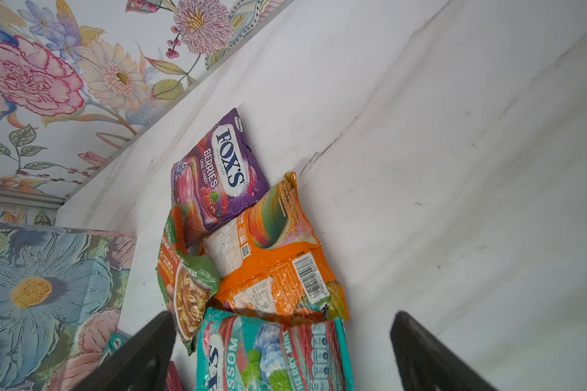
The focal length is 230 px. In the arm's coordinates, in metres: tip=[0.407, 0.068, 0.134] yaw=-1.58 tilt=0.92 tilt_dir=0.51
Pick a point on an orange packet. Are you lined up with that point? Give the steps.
Orange packet: at (279, 282)
Going straight down, the gripper lands at: (357, 294)
Gap right in the picture ≈ -0.058 m
Gap up in the picture ≈ 0.009 m
Picture right, in the arm's axes = (cos(yaw), sin(yaw)) = (cos(-1.58), sin(-1.58)) = (-0.009, -1.000)
Picture up, in the arm's axes = (-sin(yaw), cos(yaw)) = (1.000, -0.009)
Move = gap right * picture right + gap up * picture up = -0.058 * (-0.009, -1.000) + 0.009 * (1.000, -0.009) = (0.010, 0.058) m
New position = tip + move = (0.407, 0.068) + (0.010, 0.058) = (0.417, 0.126) m
Distance to move = sqrt(0.010^2 + 0.058^2) = 0.059 m
Lined up (within 0.02 m)? 0.059 >= 0.02, so no
